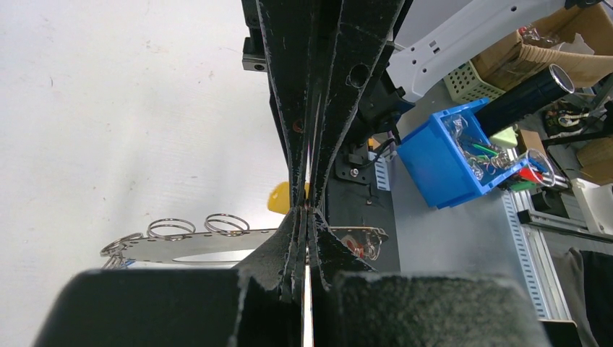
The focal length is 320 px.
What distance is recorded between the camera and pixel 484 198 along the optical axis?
69.2cm

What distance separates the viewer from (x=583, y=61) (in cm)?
65.5

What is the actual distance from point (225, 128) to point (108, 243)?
0.691ft

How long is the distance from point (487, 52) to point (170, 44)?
627mm

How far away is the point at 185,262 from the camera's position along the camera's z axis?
36.4cm

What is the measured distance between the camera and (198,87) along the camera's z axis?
0.466 meters

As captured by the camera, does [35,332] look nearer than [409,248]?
Yes

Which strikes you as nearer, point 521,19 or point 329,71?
point 329,71

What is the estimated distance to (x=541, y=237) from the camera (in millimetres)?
734

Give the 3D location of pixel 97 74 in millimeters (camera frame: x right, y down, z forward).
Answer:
(-278, -132, 404)

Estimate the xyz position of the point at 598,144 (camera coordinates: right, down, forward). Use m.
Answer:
(3.015, -0.337, 3.245)

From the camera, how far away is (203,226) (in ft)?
1.274

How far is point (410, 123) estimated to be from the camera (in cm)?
66.1

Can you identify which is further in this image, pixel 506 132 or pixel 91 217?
pixel 506 132

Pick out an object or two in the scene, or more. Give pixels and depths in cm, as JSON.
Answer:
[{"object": "blue bin", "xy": [442, 163], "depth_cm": 53.2}]

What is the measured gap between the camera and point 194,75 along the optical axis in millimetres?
472

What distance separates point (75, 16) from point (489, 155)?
73.1cm

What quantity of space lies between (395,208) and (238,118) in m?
0.305
